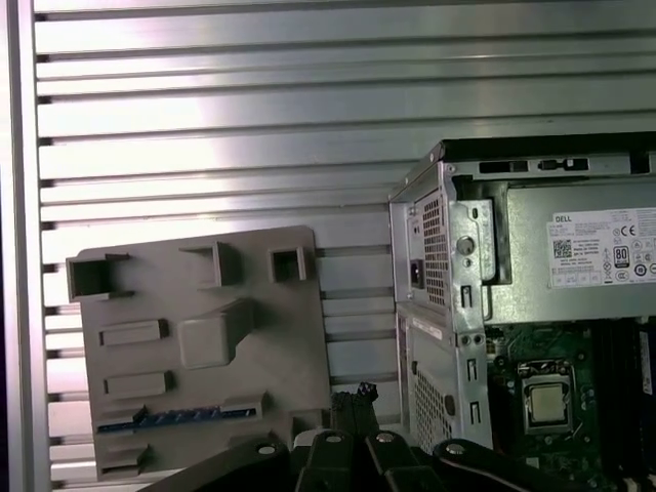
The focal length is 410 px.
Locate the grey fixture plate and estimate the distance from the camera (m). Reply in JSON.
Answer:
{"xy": [205, 338], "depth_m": 0.232}

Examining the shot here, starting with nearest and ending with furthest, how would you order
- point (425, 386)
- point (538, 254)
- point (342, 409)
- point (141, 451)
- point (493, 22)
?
point (342, 409), point (538, 254), point (425, 386), point (141, 451), point (493, 22)

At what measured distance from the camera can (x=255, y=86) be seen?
0.39m

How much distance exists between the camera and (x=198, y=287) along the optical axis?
0.34 meters

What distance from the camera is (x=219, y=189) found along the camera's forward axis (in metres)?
0.38

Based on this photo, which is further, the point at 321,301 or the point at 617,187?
the point at 321,301

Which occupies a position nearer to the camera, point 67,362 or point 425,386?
point 425,386

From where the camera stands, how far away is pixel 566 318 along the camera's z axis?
226 millimetres

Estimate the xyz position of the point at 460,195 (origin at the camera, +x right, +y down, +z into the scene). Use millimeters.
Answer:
(71, -30, 214)

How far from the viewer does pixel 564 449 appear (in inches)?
14.32

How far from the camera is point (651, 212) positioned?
22.9 cm

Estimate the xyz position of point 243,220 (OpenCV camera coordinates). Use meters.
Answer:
(-0.078, -0.029, 0.381)

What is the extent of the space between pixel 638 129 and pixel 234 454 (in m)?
0.47

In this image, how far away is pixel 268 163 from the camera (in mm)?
383

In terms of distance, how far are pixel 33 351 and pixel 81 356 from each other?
0.04 m

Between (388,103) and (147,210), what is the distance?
250 mm

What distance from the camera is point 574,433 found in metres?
0.36

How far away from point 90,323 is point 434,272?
12.06 inches
